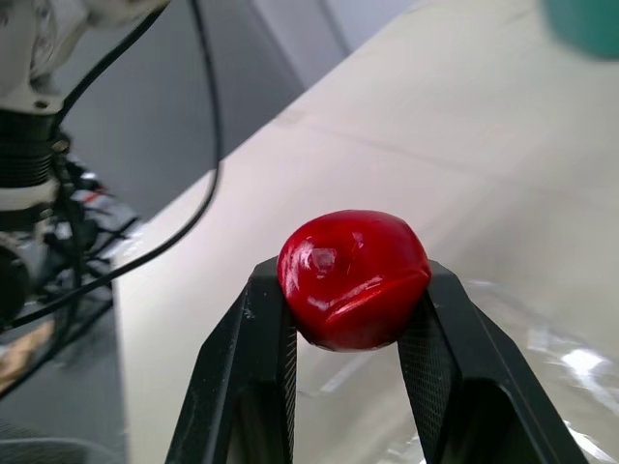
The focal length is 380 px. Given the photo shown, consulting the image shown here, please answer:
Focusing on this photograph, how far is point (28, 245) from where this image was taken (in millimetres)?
222

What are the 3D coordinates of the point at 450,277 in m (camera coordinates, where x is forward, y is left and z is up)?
(0.073, -0.027, -0.009)

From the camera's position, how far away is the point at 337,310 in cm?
6.6

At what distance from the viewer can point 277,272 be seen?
76 mm

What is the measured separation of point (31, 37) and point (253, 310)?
0.187 metres

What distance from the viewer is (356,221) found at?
7.3 centimetres

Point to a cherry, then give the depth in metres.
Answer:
(352,278), 0.067 metres

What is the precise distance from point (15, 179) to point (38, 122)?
3.4 cm

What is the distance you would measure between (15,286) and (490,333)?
0.261 metres

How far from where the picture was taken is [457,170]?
35.1cm

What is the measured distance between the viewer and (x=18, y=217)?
0.209 meters

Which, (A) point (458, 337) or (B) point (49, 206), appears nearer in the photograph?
(A) point (458, 337)

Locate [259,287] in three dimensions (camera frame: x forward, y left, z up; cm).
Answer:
(7.1, 1.0, -1.0)

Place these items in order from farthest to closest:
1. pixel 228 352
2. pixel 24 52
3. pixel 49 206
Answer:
pixel 49 206 > pixel 24 52 > pixel 228 352

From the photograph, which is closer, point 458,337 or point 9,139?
point 458,337

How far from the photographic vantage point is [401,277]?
0.067 m

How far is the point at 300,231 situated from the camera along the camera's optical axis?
7.4 cm
